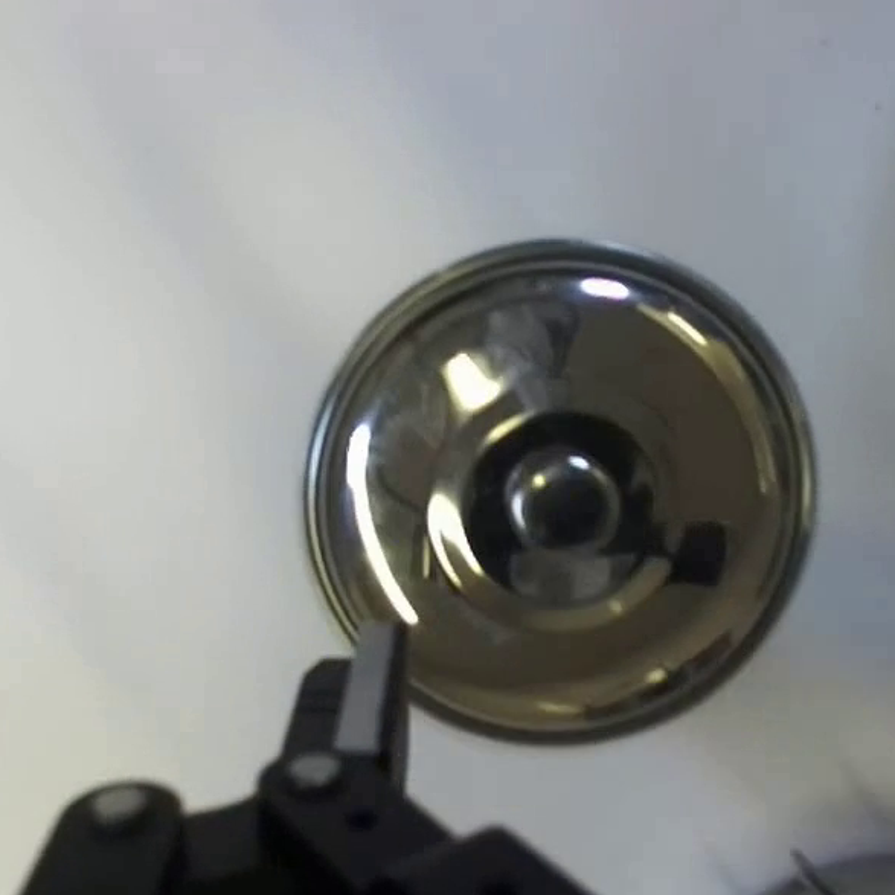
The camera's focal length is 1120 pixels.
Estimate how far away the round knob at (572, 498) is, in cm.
20.6
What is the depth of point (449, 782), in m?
0.21
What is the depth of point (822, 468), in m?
0.20
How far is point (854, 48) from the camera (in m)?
0.19
